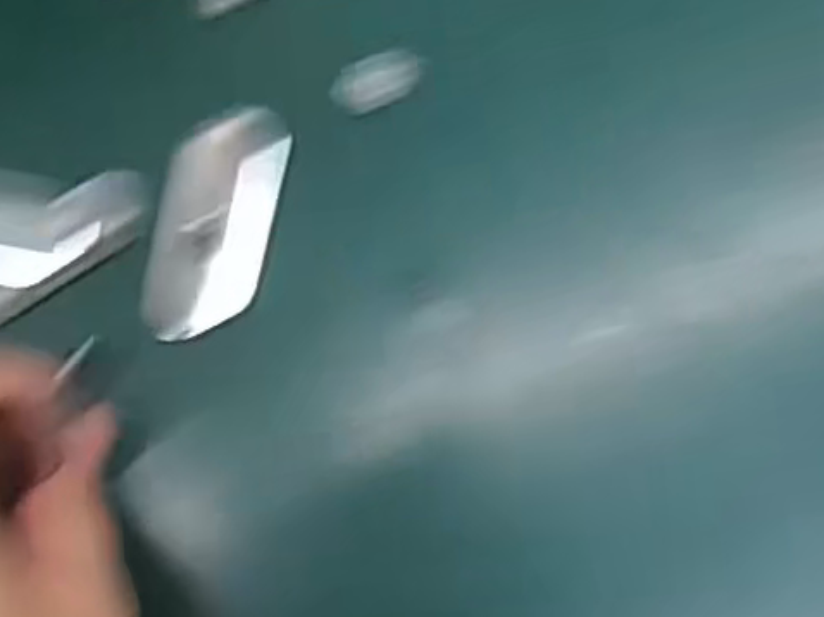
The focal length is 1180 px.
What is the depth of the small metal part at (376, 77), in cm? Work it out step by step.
Endpoints: (330, 99), (422, 62)
True span ≈ 2.3 cm
Apparent span = sqrt((422 - 330)^2 + (99 - 62)^2) = 99 px
Depth = focal length * true span / apparent span = 1180 * 2.3 / 99 = 27.4 cm
